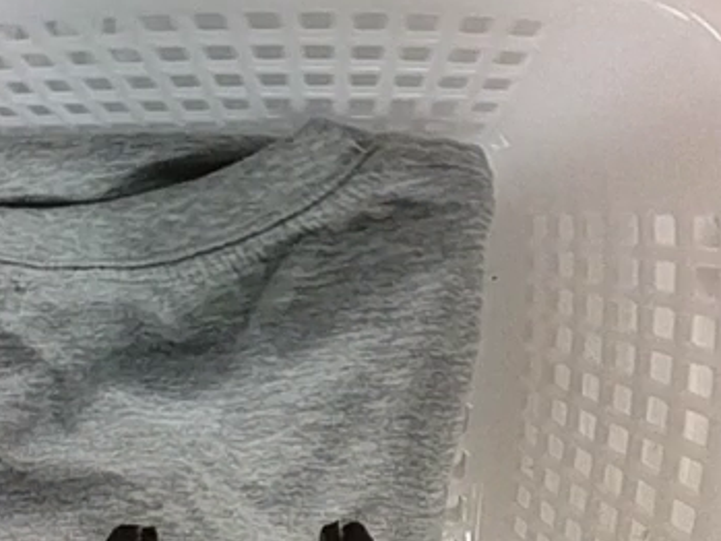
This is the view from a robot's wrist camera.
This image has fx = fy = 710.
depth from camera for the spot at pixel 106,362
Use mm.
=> Approximately 196 millimeters
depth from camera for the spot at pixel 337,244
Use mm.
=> Approximately 182 millimeters
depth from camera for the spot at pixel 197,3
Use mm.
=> Approximately 126 millimeters
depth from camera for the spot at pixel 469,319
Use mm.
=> Approximately 181 millimeters
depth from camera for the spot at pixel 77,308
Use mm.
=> Approximately 196 millimeters
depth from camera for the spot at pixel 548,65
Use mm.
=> Approximately 152 millimeters
